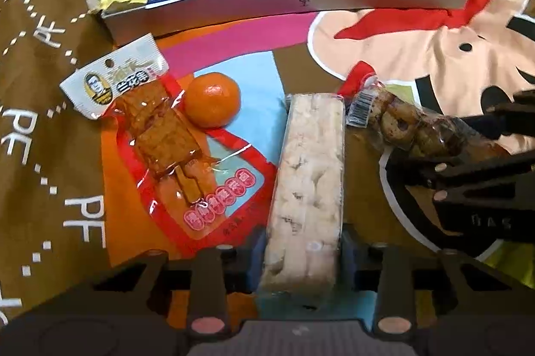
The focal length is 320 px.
Prompt: Going from the top of the image toward the bottom, which do you get to later: the small orange near (212, 99) or the long pale rice-cracker bar near (310, 176)?
A) the small orange B) the long pale rice-cracker bar
Response: B)

Prompt: A person stands across from the camera looking straight at it. To that person, is the long pale rice-cracker bar near (310, 176) on the right or left side of the small orange near (212, 99)?
A) left B) right
Response: A)

Prompt: Between the claim that the small orange near (212, 99) is further left than the long pale rice-cracker bar near (310, 176) and the claim that the long pale rice-cracker bar near (310, 176) is further left than the small orange near (212, 99), which is mistaken, the first claim or the second claim?
A) the second claim B) the first claim
Response: A)

Prompt: In top-left-origin pixel coordinates, is the y of the long pale rice-cracker bar near (310, 176) minus the y of the small orange near (212, 99) negative or positive?
A) negative B) positive
Response: B)

